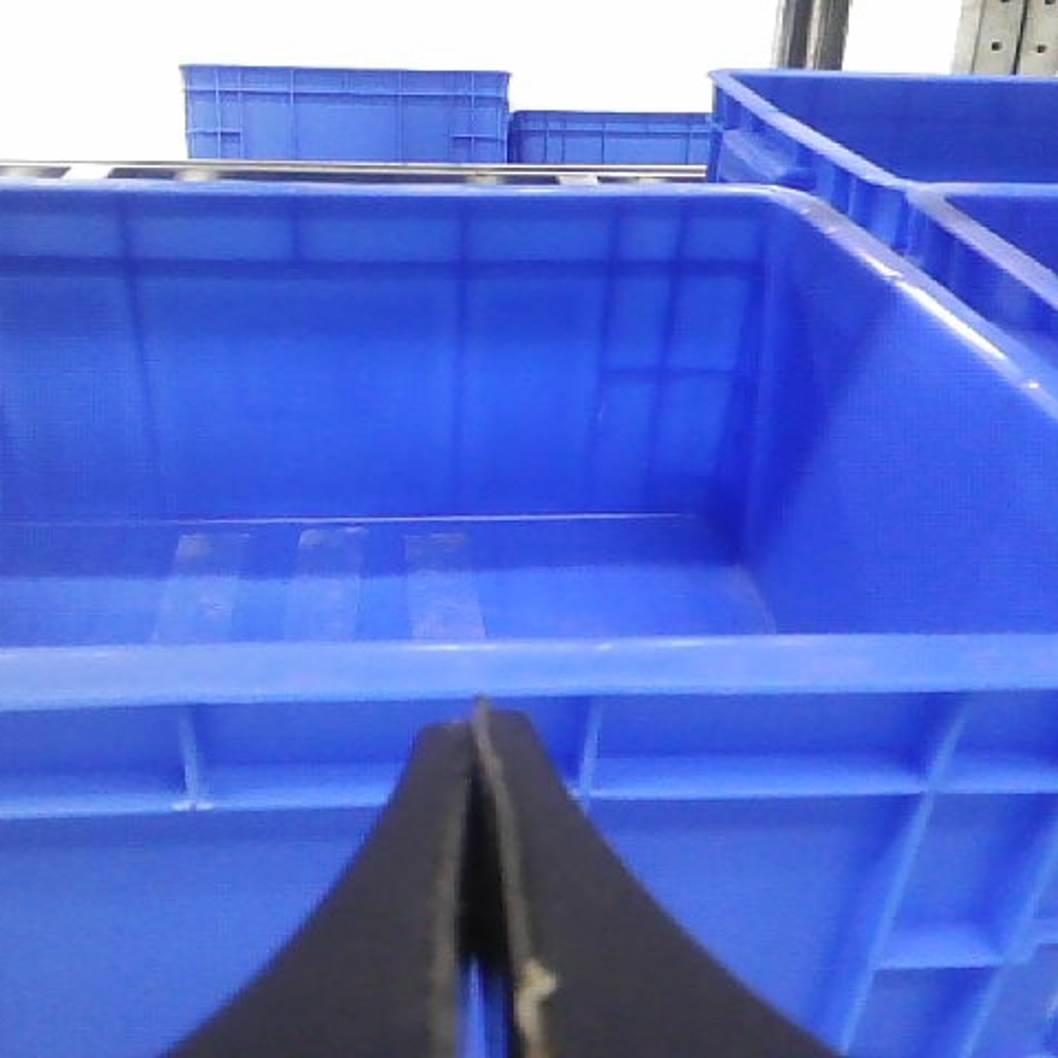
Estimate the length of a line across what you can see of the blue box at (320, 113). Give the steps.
Real size: about 44.0 cm
Edges: (185, 111), (509, 118)
Size in pixels = sqrt((509 - 185)^2 + (118 - 111)^2) = 324 px
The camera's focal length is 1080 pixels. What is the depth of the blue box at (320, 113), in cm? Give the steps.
Depth = focal length * real size / size in pixels = 1080 * 44.0 / 324 = 146.7 cm
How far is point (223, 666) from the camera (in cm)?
18.3
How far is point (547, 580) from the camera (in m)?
0.49
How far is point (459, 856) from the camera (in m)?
0.09
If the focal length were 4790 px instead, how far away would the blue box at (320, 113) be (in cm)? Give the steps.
Depth = focal length * real size / size in pixels = 4790 * 44.0 / 324 = 650.5 cm
